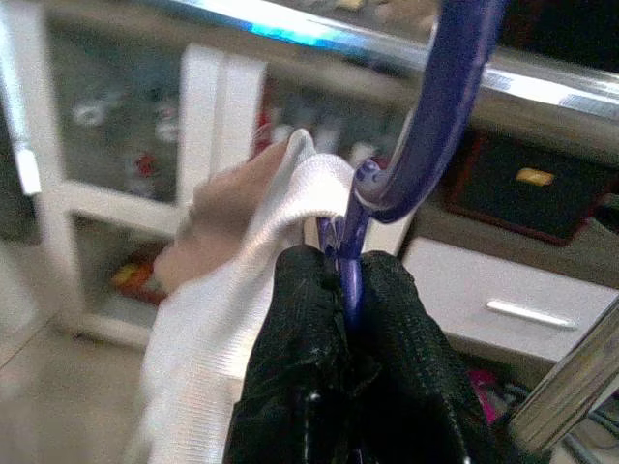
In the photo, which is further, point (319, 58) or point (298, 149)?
point (319, 58)

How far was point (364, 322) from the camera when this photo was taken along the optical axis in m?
0.072

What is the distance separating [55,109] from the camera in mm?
686

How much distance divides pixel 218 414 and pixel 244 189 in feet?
0.464

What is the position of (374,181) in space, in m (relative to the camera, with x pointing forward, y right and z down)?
(0.062, 0.010, -0.007)

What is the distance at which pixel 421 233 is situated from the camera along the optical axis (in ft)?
2.310

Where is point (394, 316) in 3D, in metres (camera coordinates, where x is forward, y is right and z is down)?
(0.068, 0.015, 0.016)

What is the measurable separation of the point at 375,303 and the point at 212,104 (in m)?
0.590

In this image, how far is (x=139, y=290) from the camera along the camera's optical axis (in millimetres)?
1032

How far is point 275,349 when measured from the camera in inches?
2.44

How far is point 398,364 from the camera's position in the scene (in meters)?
0.061

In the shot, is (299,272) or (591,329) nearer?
(299,272)

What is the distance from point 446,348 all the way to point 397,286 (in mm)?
15

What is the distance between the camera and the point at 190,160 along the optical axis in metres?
0.655

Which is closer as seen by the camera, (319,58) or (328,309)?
(328,309)

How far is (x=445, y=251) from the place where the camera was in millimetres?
702

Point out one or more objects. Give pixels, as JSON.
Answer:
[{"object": "blue hanger", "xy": [429, 107]}]

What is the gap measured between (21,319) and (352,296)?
4.032 feet
